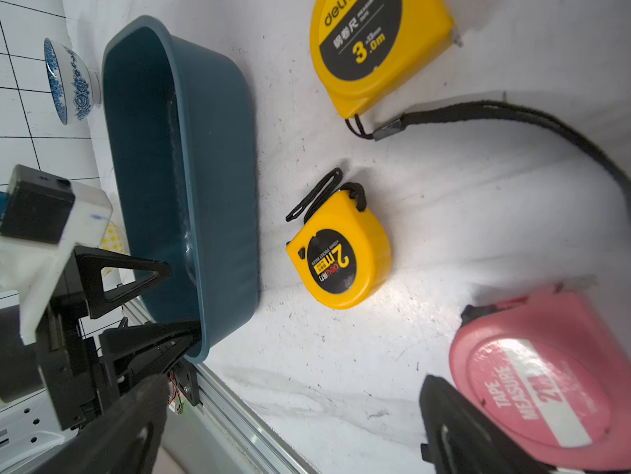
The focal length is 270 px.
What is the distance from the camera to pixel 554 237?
115 millimetres

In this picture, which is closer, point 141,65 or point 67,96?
point 141,65

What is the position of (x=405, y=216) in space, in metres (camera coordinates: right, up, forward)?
(0.047, 0.010, 0.151)

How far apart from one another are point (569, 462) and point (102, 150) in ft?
2.283

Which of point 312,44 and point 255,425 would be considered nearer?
point 312,44

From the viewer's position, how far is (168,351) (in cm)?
19.3

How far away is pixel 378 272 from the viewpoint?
0.144 m

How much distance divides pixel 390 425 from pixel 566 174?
6.52 inches

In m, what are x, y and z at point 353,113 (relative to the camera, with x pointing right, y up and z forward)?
(0.018, 0.058, 0.138)

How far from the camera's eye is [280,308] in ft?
0.780

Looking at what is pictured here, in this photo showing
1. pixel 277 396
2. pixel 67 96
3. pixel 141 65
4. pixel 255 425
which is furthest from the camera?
pixel 67 96

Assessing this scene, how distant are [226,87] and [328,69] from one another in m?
0.083

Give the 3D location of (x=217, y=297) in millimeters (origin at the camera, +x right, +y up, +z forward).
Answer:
(-74, -41, 194)

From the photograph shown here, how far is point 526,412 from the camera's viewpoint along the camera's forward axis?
4.53 inches

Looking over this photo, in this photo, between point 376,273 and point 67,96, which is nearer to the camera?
point 376,273

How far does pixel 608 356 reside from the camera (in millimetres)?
99

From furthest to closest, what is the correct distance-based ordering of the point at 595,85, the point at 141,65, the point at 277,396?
the point at 277,396
the point at 141,65
the point at 595,85

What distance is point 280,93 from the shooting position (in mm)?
187

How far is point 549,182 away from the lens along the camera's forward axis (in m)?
0.112

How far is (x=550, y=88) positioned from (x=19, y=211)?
244 millimetres

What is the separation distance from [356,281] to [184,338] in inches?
5.74

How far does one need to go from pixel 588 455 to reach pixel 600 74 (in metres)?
0.124

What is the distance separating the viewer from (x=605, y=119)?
101 millimetres
